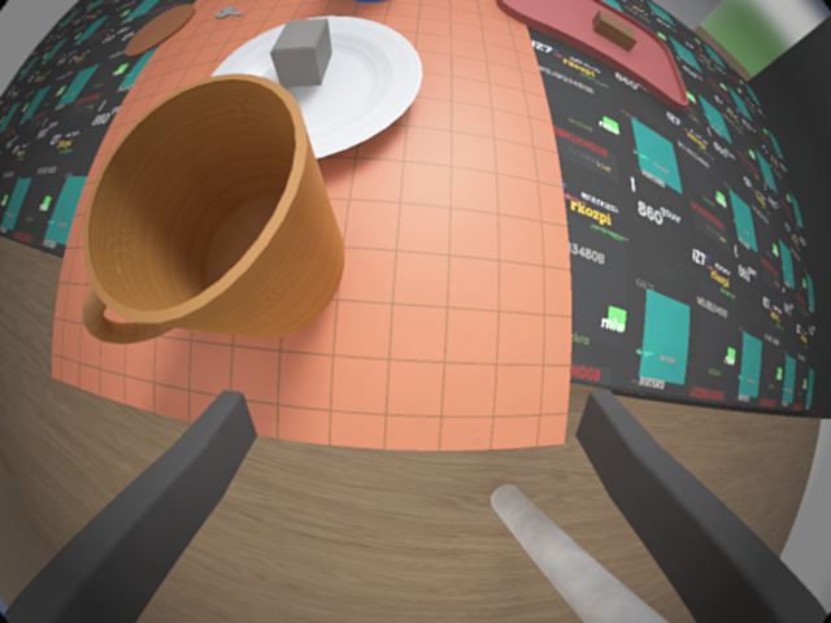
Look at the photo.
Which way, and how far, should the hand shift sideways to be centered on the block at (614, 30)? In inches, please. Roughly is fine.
right: 9 in
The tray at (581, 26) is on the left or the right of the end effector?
right
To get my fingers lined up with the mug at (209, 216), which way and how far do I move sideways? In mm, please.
left: 109 mm
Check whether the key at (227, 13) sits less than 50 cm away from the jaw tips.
yep
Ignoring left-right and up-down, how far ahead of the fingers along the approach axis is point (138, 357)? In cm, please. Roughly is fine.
approx. 6 cm
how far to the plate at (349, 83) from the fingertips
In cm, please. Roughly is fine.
approx. 21 cm
